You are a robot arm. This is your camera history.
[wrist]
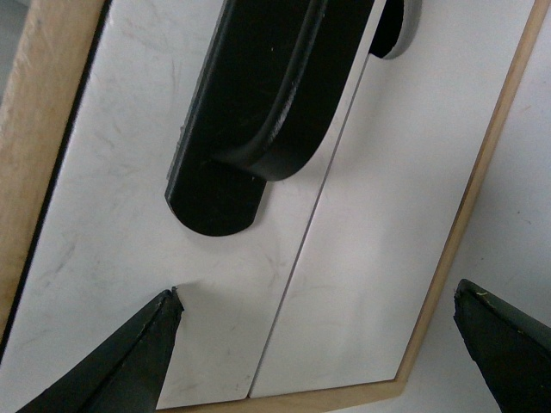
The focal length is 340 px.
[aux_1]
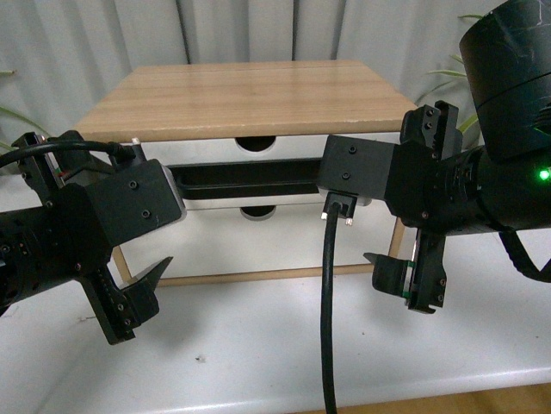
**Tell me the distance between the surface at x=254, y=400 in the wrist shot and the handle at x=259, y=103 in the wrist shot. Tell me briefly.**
Looks like 10.9 cm.

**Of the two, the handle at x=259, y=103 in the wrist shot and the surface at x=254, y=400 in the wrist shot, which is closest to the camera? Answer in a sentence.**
The handle at x=259, y=103 in the wrist shot is nearer.

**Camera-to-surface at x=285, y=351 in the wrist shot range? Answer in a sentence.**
Its depth is about 13.4 cm.

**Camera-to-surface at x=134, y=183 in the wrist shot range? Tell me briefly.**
Roughly 8.8 cm from the viewpoint.

